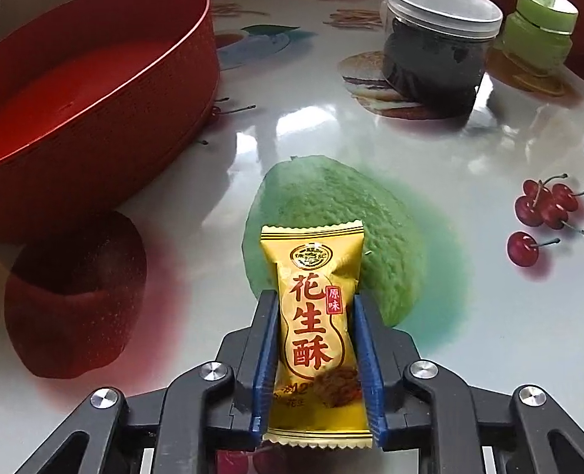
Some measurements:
Q: Along the viewing direction, how far away is the table seen at 463,144? Say it as you would aloud.
A: Eighteen centimetres.
Q: Given the point at 369,306 and the point at 196,279, return the one closer to the camera.
A: The point at 369,306.
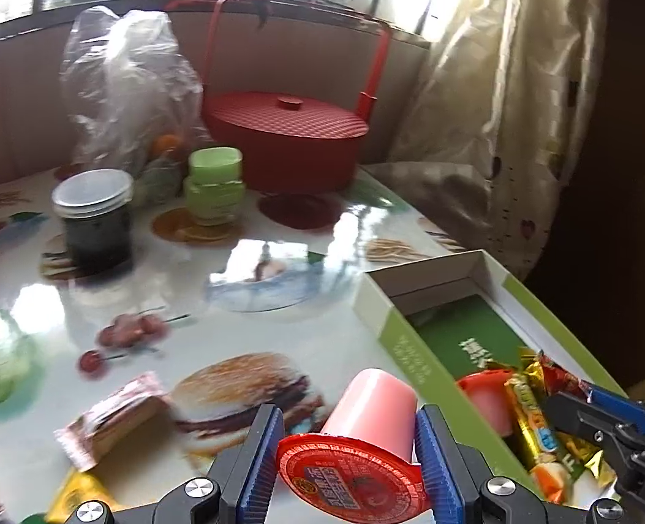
Q: Along the viewing direction, how far away is the lidded red basket seen at 287,135? Say it as you would aloud.
A: Thirty-nine centimetres.
Q: Given the curtain seen at 508,92 and the point at 347,494, return the one closer to the camera.
A: The point at 347,494.
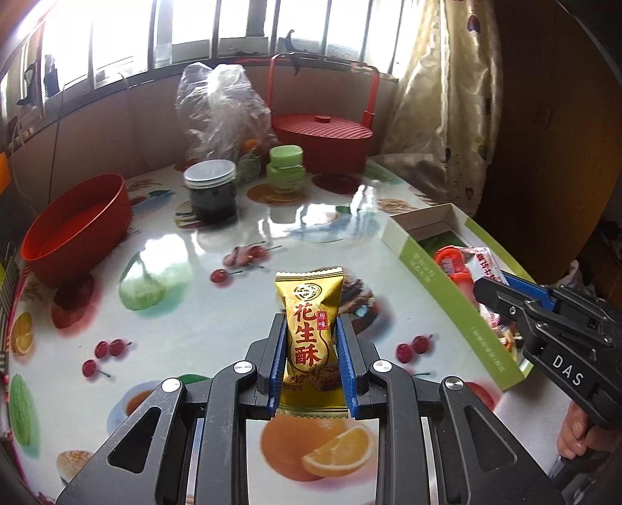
Q: Along the viewing direction, how far away is the green jar seen at 285,168? Say it as you would aloud.
A: Thirty-four centimetres.
Q: Given the gold peanut-candy packet seen at 310,333 and the fruit-print table seen at 194,330, return the one closer to the camera.
A: The gold peanut-candy packet.
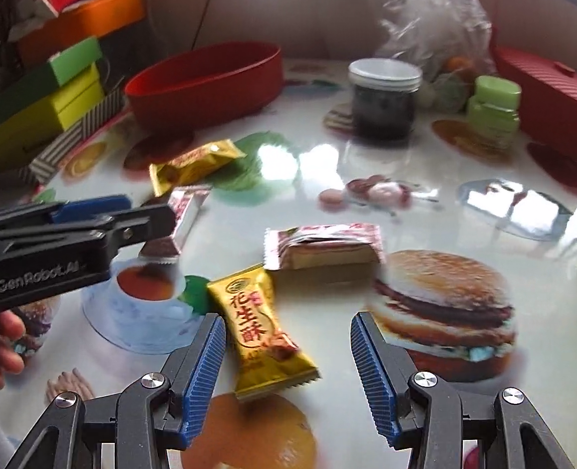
Q: Along the viewing direction, how far away is the pink-and-white pack seen at 324,245? Say it as you would aloud.
A: Seventeen centimetres.
Q: Given the point at 247,22 and the yellow peanut candy seen at 262,325, return the one closer to the camera.
A: The yellow peanut candy seen at 262,325.
